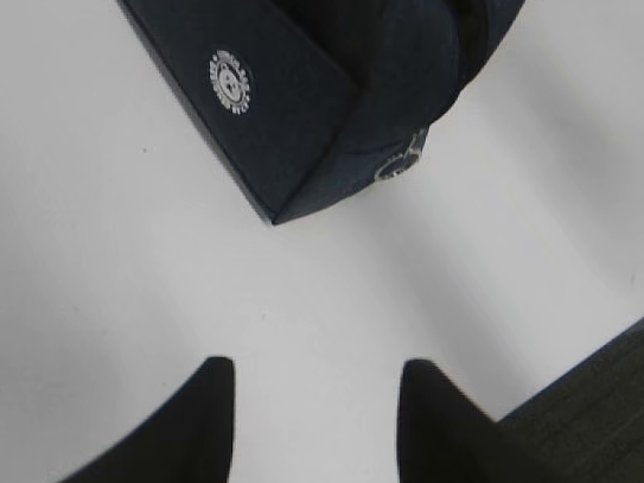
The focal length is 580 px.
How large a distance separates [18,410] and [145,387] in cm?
6.4

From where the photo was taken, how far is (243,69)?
0.297m

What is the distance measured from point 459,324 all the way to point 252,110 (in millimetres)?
181

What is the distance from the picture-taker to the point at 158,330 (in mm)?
332

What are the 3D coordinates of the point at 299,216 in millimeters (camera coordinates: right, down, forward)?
(-14, -15, 358)

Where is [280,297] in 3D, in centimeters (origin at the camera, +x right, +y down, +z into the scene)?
(-2.5, 3.4, 35.1)

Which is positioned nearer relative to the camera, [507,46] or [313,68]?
[313,68]

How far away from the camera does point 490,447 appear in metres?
0.084

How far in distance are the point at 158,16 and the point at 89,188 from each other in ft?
0.371

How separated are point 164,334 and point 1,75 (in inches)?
7.89

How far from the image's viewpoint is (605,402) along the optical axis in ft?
4.208

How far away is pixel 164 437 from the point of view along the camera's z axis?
3.29 inches

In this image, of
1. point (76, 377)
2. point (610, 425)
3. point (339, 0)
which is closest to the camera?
point (339, 0)

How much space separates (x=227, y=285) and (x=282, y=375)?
6.2cm

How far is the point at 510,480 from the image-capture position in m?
0.076

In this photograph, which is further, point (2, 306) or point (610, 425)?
point (610, 425)

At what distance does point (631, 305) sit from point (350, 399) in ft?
0.657

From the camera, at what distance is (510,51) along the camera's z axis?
45.2 centimetres

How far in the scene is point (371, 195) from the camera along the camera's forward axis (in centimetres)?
38.7

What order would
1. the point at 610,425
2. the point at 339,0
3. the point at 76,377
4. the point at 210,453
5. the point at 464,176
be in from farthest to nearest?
the point at 610,425, the point at 464,176, the point at 76,377, the point at 339,0, the point at 210,453

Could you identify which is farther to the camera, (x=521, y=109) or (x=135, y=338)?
(x=521, y=109)

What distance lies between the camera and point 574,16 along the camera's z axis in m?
0.478

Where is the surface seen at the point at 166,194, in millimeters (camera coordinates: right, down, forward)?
(-97, -30, 361)
